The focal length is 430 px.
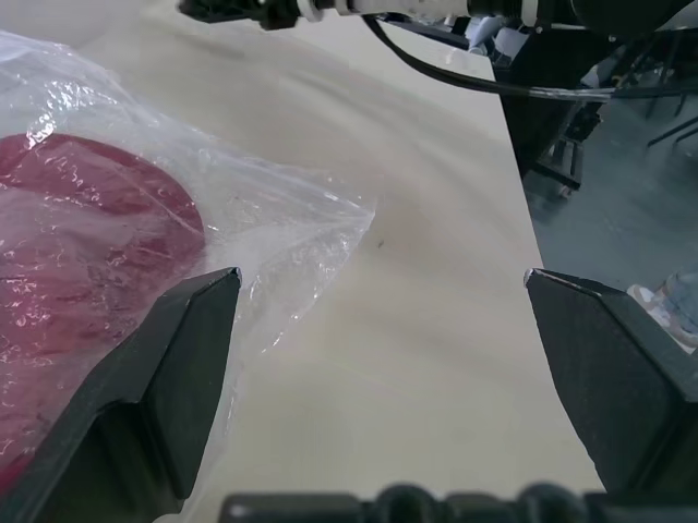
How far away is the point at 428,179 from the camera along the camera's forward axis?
334 millimetres

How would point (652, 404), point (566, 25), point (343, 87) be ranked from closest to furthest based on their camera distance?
point (652, 404) → point (566, 25) → point (343, 87)

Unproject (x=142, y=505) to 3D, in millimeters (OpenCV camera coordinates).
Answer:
(-31, 36, 64)

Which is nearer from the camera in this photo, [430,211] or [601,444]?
[601,444]

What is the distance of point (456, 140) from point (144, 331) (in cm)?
37.3

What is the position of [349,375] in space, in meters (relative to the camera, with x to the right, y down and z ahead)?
(0.000, 0.050, 0.198)

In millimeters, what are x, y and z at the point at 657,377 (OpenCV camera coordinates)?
(45, 16, 62)

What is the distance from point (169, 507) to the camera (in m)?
0.070

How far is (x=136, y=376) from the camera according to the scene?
0.200 ft

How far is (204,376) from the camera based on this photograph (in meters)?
0.080

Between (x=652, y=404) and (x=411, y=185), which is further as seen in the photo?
(x=411, y=185)

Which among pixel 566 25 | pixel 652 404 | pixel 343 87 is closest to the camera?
pixel 652 404

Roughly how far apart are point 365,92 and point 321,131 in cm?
10.1

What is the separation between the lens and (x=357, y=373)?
0.199 metres

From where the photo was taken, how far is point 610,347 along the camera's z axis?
0.072 meters

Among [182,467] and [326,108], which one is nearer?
[182,467]

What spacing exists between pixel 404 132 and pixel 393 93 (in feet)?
0.251

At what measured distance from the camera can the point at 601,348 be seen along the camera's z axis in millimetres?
75

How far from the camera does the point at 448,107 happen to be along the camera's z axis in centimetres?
44.0

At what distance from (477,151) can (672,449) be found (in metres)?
0.357

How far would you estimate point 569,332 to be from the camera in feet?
0.281

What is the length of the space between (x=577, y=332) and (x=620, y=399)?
0.016 m
